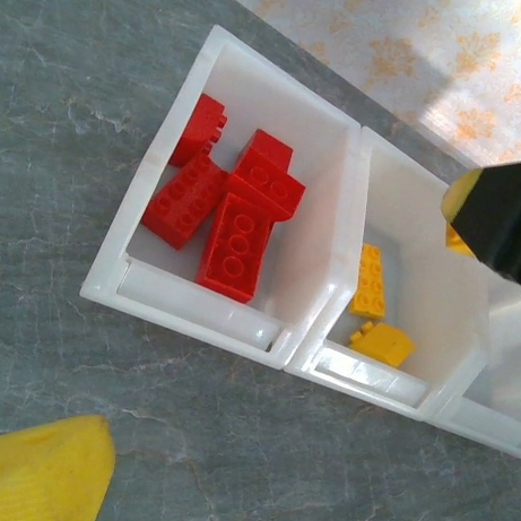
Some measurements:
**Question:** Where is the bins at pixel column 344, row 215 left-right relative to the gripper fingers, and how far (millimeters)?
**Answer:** Right 10 millimeters

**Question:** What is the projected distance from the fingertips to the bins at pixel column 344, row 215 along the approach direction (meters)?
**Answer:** 0.197 meters

